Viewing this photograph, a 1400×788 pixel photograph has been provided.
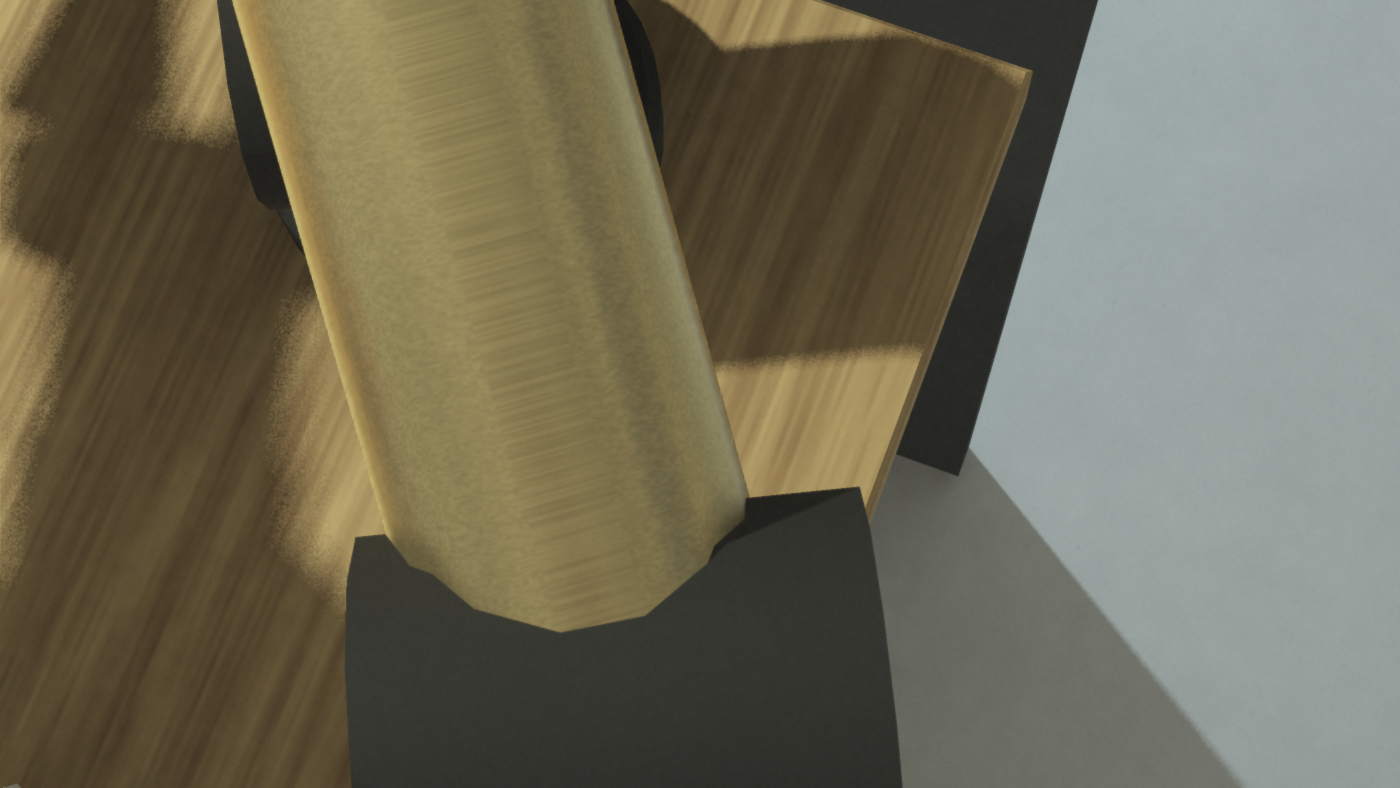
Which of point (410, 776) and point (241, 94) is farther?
point (241, 94)

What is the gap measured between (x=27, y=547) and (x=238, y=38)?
203 mm

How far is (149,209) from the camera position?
0.874 meters

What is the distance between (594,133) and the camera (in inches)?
21.11

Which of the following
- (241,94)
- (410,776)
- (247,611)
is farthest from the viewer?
(247,611)

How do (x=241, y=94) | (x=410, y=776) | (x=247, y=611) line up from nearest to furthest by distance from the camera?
1. (x=410, y=776)
2. (x=241, y=94)
3. (x=247, y=611)

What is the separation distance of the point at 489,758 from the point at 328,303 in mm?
103

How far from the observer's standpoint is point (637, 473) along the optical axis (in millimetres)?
536

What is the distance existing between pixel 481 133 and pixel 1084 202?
3.795 feet

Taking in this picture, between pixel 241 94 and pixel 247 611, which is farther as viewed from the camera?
pixel 247 611

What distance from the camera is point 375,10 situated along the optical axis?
0.522 metres

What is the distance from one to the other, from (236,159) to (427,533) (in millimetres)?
366

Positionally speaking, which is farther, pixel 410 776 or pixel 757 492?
pixel 757 492

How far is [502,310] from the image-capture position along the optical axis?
1.731 feet

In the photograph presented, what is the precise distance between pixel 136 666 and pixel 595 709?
343 mm

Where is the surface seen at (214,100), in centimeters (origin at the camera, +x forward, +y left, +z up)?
(88.4, 16.5, 10.0)

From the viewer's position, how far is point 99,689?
2.718 feet

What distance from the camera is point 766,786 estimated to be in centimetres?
52.5

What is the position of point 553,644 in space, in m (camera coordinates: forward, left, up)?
(0.531, 0.030, -0.051)

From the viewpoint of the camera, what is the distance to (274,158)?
754 millimetres

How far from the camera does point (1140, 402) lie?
1.606m

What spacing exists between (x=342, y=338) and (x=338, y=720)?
0.301 m

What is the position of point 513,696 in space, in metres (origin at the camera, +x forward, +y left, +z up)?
(0.528, 0.038, -0.061)
